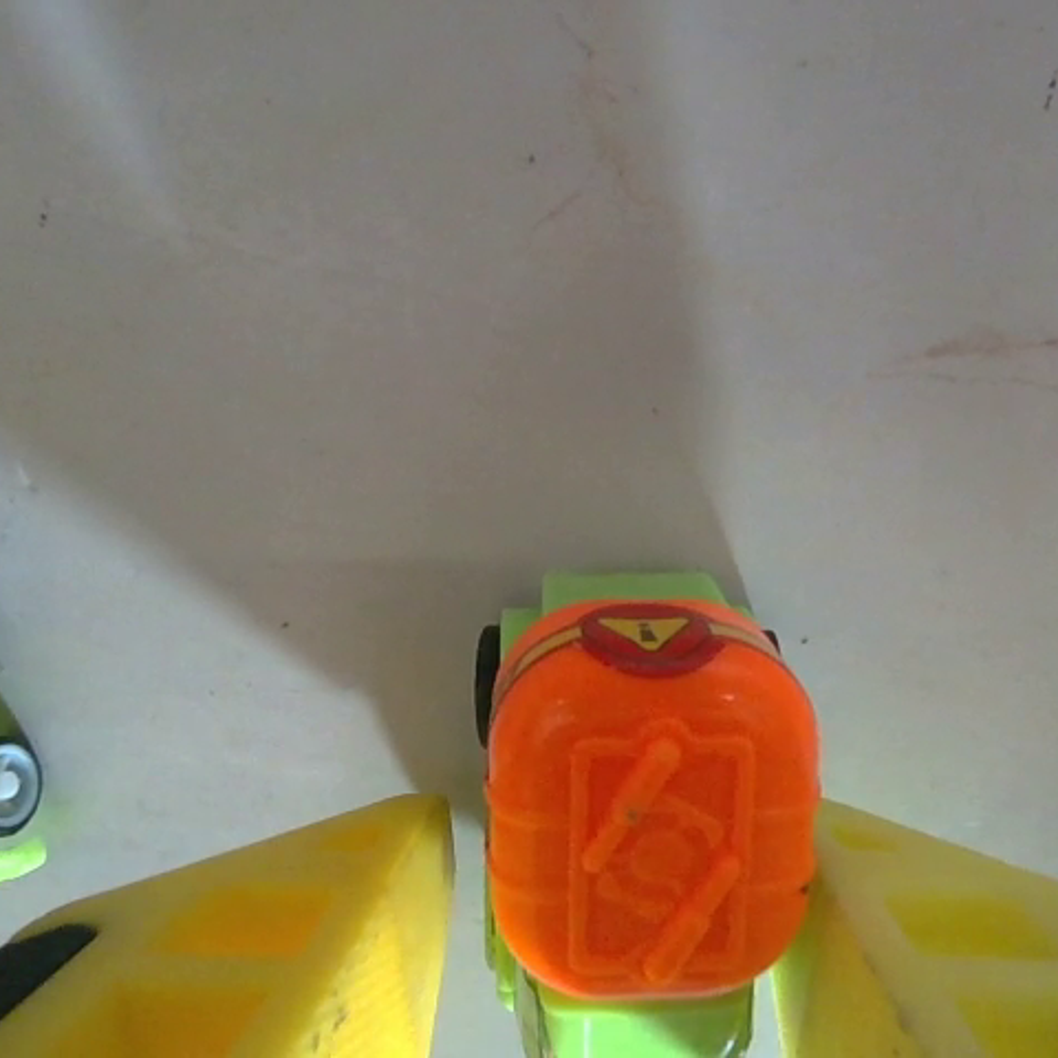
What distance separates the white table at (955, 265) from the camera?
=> approx. 86 millimeters
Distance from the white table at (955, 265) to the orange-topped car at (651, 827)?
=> approx. 62 millimeters
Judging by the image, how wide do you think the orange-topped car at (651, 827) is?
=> approx. 24 millimeters
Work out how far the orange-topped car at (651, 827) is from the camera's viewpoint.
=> approx. 62 millimeters
